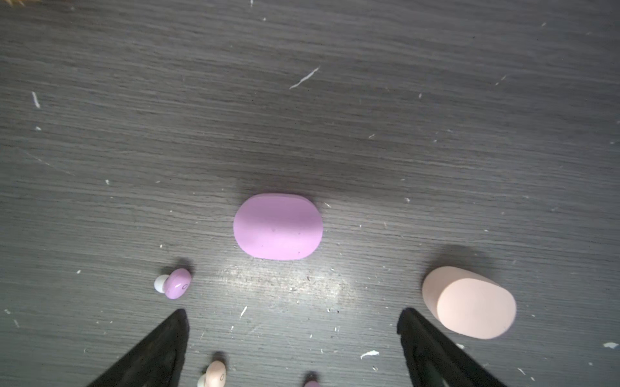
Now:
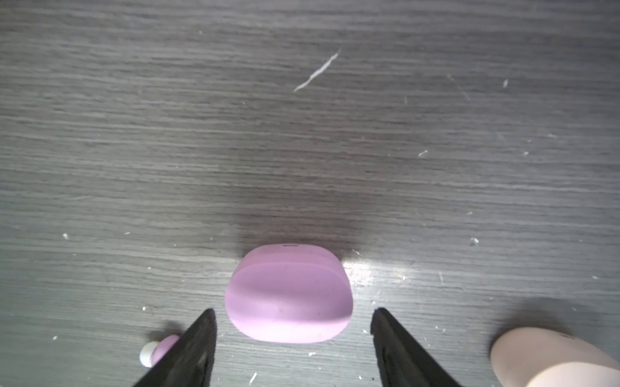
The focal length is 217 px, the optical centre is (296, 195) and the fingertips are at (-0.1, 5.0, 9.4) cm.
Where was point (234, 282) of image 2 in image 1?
[240, 211]
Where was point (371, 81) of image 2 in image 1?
[338, 87]
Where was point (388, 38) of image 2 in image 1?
[349, 62]
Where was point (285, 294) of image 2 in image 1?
[277, 219]
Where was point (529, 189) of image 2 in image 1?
[439, 165]
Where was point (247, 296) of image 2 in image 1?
[250, 220]
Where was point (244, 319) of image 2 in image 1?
[246, 237]
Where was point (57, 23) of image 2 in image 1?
[133, 30]
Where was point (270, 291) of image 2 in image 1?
[266, 217]
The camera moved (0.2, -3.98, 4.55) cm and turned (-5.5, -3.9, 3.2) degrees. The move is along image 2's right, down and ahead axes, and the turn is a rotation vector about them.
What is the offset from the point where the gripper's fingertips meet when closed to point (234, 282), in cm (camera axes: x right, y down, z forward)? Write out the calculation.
Match in image 1: (240, 211)
Lens distortion: small
With the camera's turn undone = (240, 211) rotated by (5.5, 3.9, -3.2) degrees = (256, 193)
Disparity in y = 193 - 282 = -89 px
Pixels from centre = 193 - 195 = -2 px
Depth = (focal length * move down - pixels from centre * move ahead) / disparity = (217 * (-3.98) - (-2) * 4.55) / (-89) = (-863.66 - (-9.1)) / (-89) = -854.56 / (-89) = 9.6 cm
Right of the camera ~ -2.7 cm
Down from the camera ~ 3.6 cm
From the fingertips = (right, down, depth) - fingertips = (-2.7, 3.6, 9.6) - (-0.1, 5.0, 9.4) = (-2.6, -1.4, 0.2) cm
Between the fingers? maybe
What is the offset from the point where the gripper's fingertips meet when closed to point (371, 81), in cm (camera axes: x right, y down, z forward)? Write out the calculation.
Match in image 1: (338, 87)
Lens distortion: small, but non-square pixels can throw off triangulation
Estimated depth ~ 9.8 cm
Right of the camera ~ 3.4 cm
Down from the camera ~ -4.8 cm
From the fingertips = (right, down, depth) - fingertips = (3.4, -4.8, 9.8) - (-0.1, 5.0, 9.4) = (3.5, -9.8, 0.4) cm
Between the fingers? no
